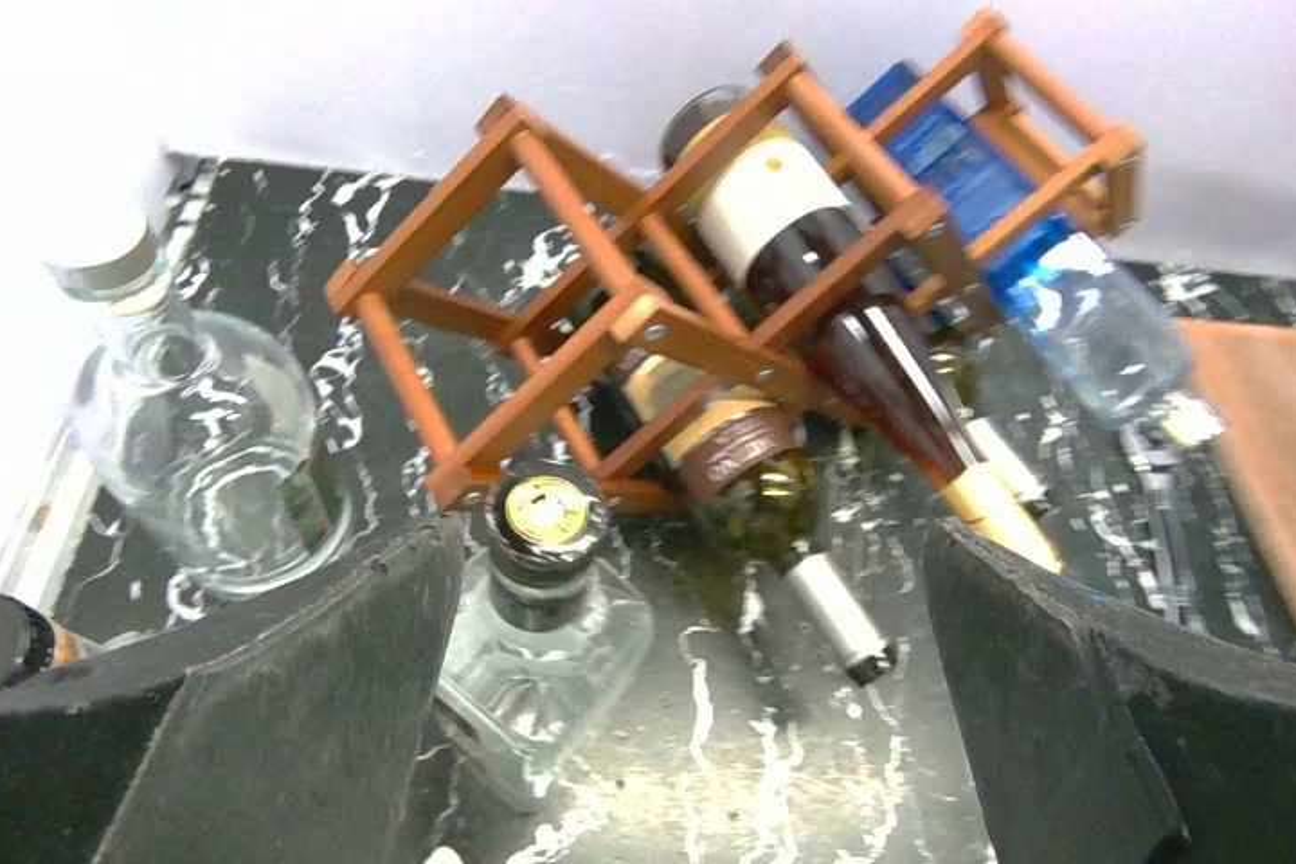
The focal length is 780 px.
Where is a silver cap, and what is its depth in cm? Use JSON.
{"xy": [98, 251], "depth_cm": 24.8}
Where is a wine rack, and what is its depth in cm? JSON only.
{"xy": [380, 292], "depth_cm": 35.8}
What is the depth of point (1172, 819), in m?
0.071
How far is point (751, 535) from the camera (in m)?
0.416
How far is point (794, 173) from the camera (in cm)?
42.2
